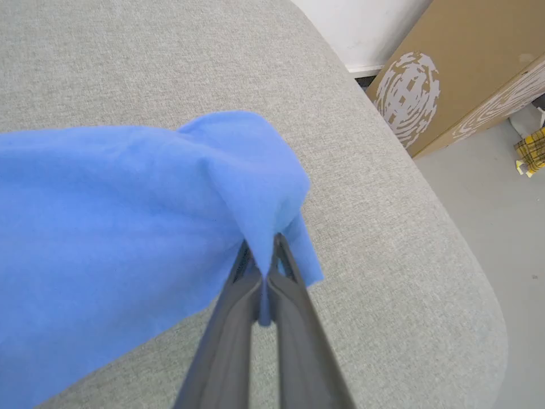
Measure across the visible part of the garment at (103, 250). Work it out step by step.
Real size ≈ 12.2 cm
Endpoints: (92, 127), (114, 358)
Size in the image = √((114 - 92)² + (358 - 127)²) = 232 px
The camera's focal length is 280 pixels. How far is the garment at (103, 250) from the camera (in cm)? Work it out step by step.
Distance = focal length × real size / size in the image = 280 × 12.2 / 232 = 14.7 cm
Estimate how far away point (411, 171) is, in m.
0.249
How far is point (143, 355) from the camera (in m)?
0.135
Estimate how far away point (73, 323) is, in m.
0.127
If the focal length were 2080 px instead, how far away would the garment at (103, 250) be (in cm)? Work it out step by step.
Distance = focal length × real size / size in the image = 2080 × 12.2 / 232 = 109.4 cm
